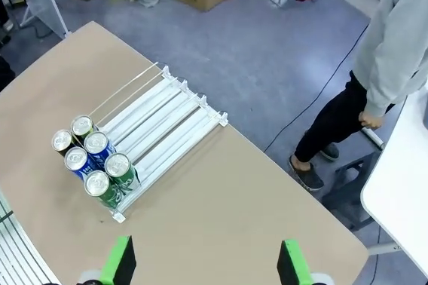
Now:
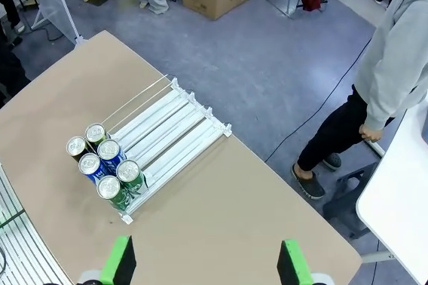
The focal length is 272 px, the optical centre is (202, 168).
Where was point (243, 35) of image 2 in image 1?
[234, 26]
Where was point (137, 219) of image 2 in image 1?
[129, 217]
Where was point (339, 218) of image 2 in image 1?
[339, 210]
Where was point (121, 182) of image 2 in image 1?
[111, 178]
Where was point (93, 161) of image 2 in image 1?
[80, 156]
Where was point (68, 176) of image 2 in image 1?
[56, 174]
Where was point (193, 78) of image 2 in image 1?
[184, 70]
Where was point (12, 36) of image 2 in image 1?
[1, 35]
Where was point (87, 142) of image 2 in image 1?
[74, 136]
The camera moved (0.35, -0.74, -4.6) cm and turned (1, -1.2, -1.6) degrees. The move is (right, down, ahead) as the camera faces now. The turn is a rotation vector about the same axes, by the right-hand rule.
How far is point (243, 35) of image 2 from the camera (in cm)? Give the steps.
Match in image 1: (234, 26)
Lens distortion: too large to triangulate
Depth by eye ≈ 211.4 cm
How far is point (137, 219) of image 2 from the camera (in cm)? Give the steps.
Match in image 1: (129, 217)
Lens distortion: small
Corrected for the turn = (129, 217) rotated by (-1, 1.2, 1.6) degrees = (133, 220)
Parallax in x = 133 - 137 = -4 px, too small to triangulate
Depth by eye ≈ 67.3 cm
